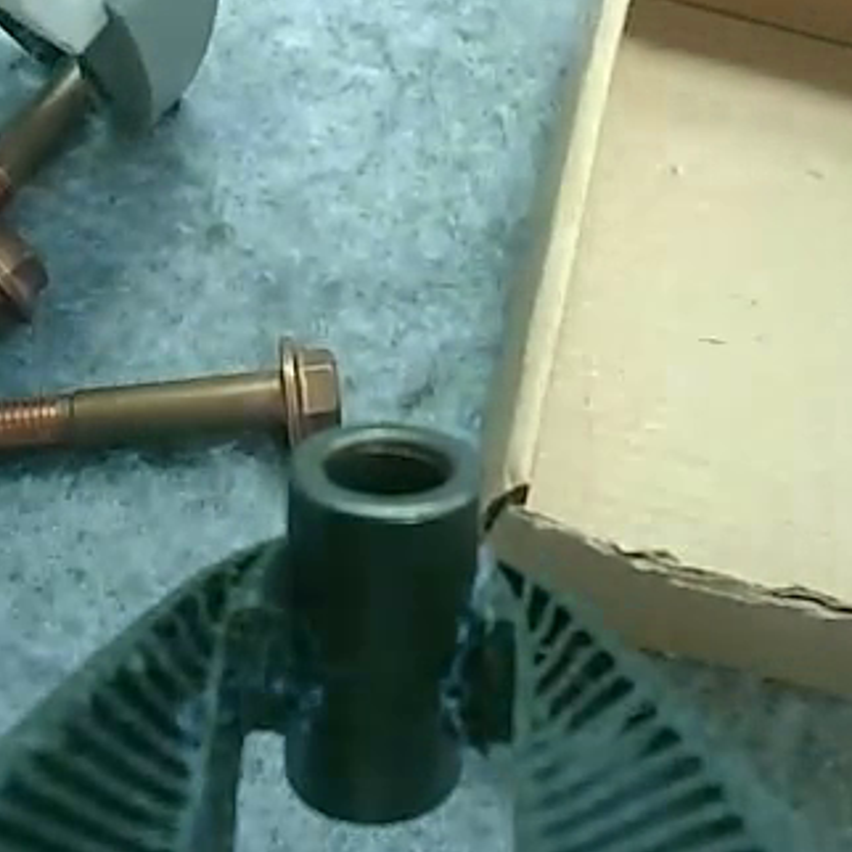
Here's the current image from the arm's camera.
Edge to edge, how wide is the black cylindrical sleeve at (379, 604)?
1.6 cm
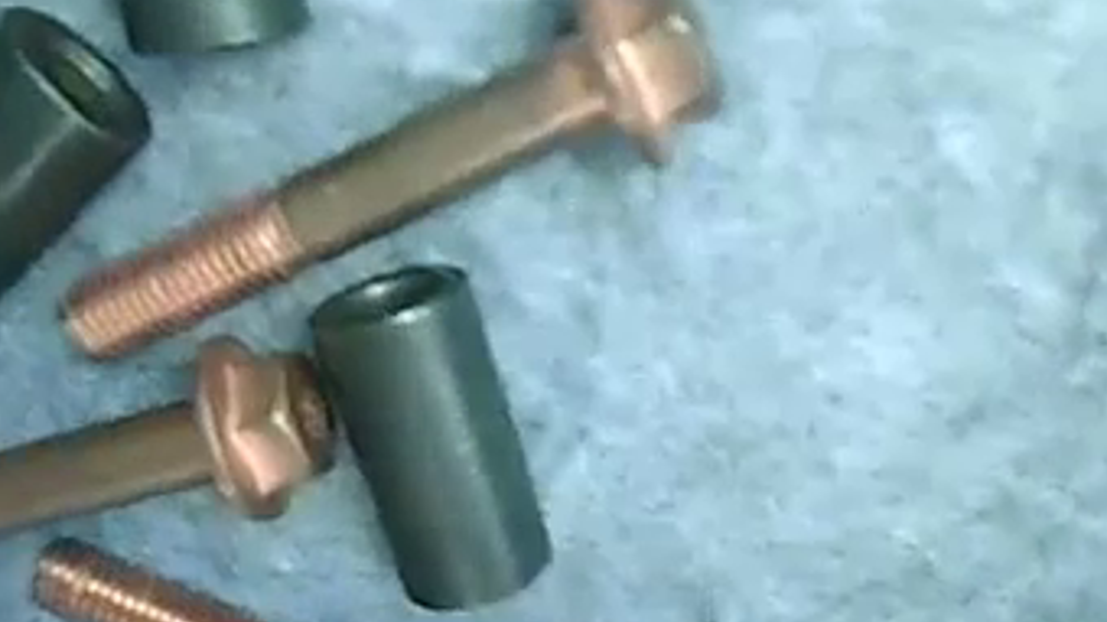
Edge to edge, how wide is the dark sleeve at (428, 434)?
1.7 cm
